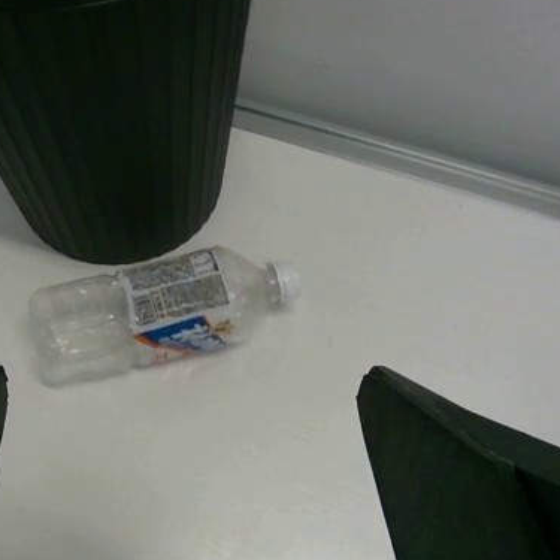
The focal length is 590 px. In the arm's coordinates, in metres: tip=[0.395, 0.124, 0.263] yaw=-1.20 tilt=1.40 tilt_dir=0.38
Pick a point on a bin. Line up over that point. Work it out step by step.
Bin: pixel (94, 126)
Where the gripper would land: (195, 544)
Offset right in the image ≈ -0.053 m
Offset up in the image ≈ 0.194 m
Image right, in the arm's axes = (cos(yaw), sin(yaw)) = (cos(-1.20), sin(-1.20)) = (0.362, -0.932)
Image up, in the arm's axes = (-sin(yaw), cos(yaw)) = (0.932, 0.362)
Move = offset right × image right + offset up × image up = -0.053 × (0.362, -0.932) + 0.194 × (0.932, 0.362) = (0.162, 0.120) m
New position = tip + move = (0.395, 0.124) + (0.162, 0.120) = (0.557, 0.244) m
Distance to move = √(0.162² + 0.120²) = 0.202 m
Already lined up (within 0.02 m)? 0.202 ≥ 0.02, so no
